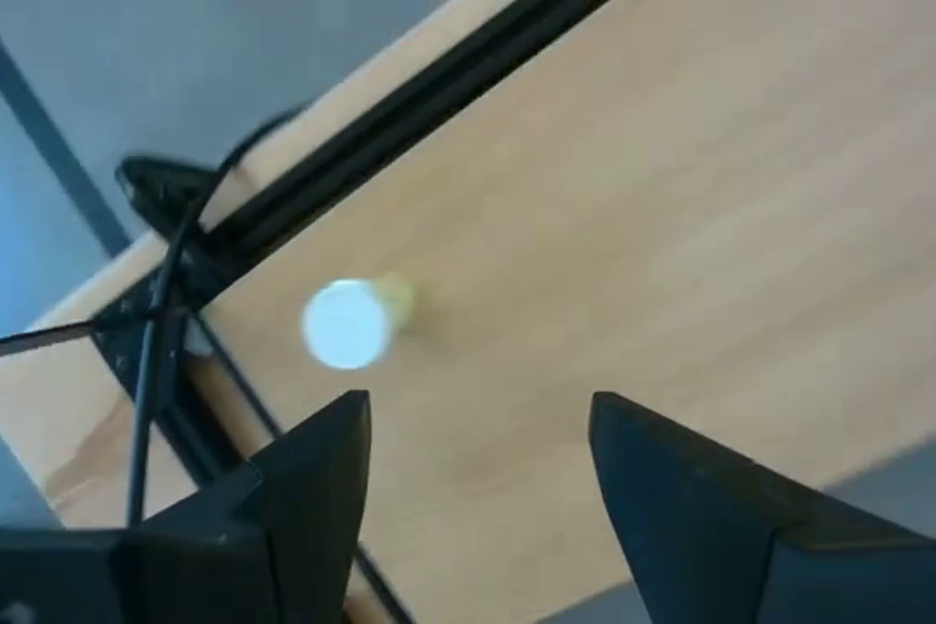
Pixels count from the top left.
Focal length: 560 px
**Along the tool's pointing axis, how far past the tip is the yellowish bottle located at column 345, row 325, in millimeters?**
64

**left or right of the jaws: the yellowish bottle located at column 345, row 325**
left

